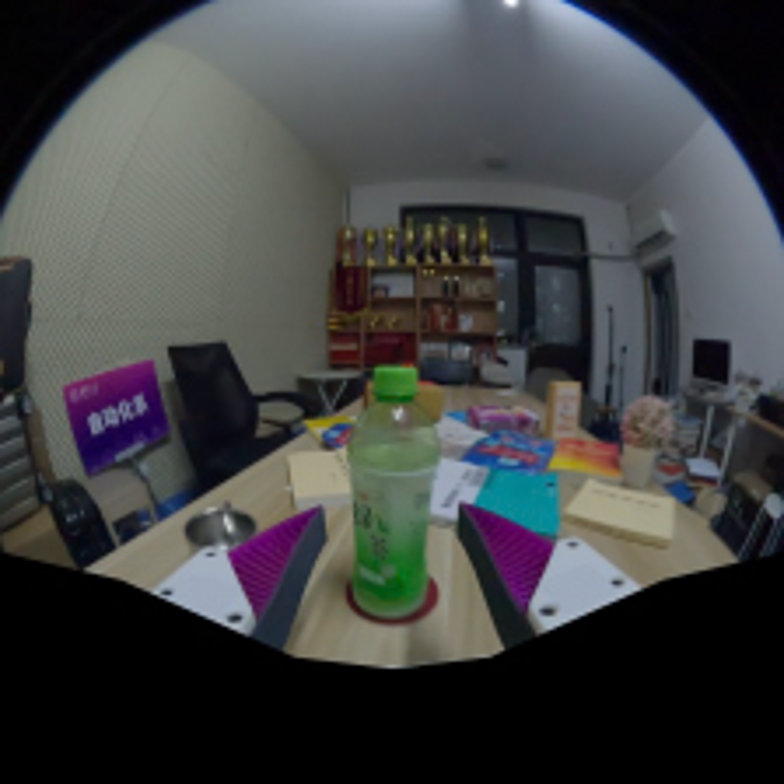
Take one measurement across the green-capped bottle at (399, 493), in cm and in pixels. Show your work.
True span ≈ 5.3 cm
Opposite edges: (351, 493), (428, 493)
Span in the image = 428 - 351 = 77 px
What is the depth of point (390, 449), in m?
0.19
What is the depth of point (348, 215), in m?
3.30
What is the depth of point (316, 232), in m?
2.71
